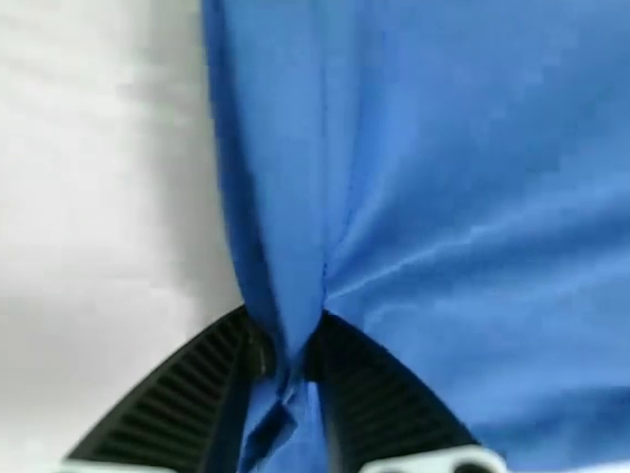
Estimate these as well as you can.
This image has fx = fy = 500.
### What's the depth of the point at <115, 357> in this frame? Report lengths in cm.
14.3 centimetres

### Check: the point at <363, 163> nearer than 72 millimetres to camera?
nope

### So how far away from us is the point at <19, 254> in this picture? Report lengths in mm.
121 millimetres

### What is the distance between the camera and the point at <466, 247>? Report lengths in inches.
5.1 inches

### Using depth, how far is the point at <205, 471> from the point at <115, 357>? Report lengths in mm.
77 millimetres

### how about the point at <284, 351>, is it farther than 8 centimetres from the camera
yep

